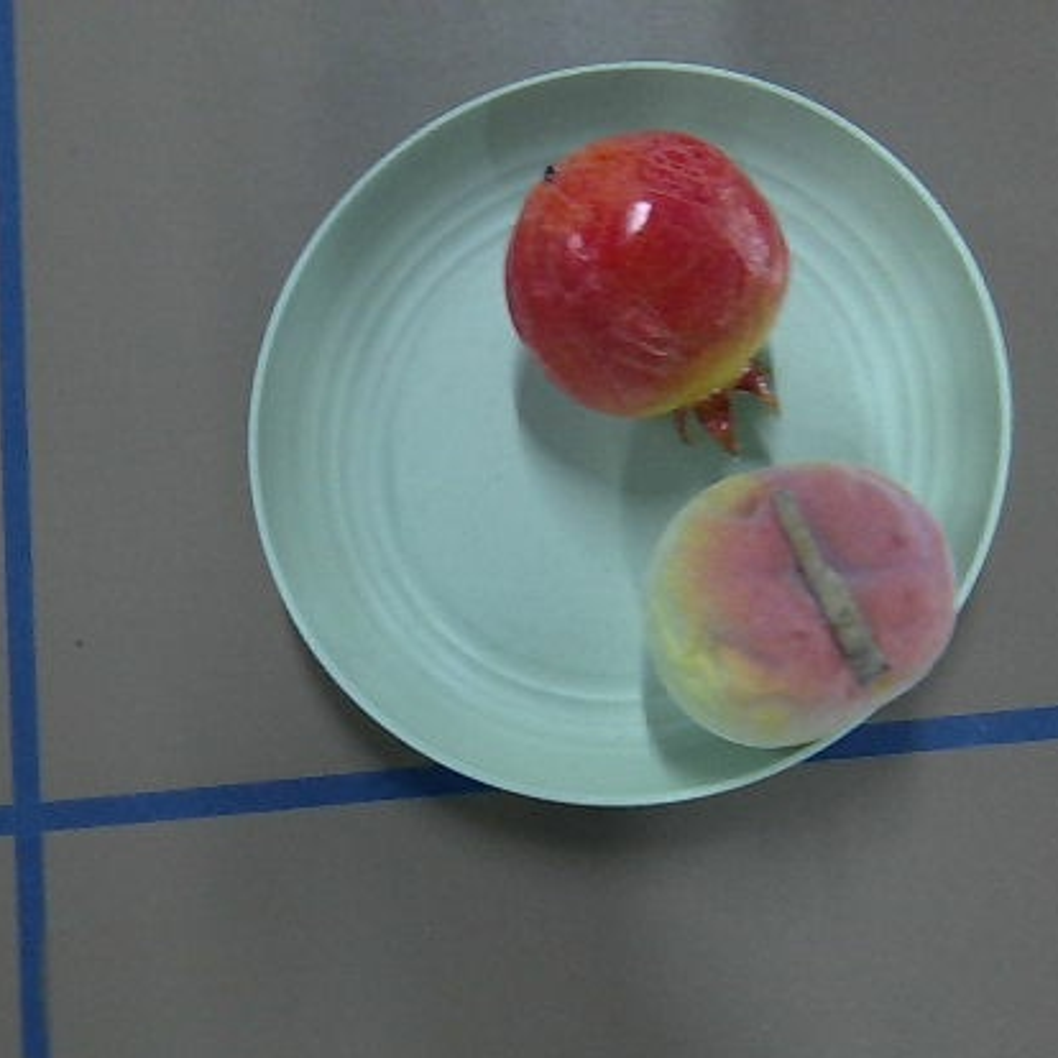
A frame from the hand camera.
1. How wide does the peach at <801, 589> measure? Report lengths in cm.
Close to 8 centimetres.
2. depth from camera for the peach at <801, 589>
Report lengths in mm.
About 304 millimetres.
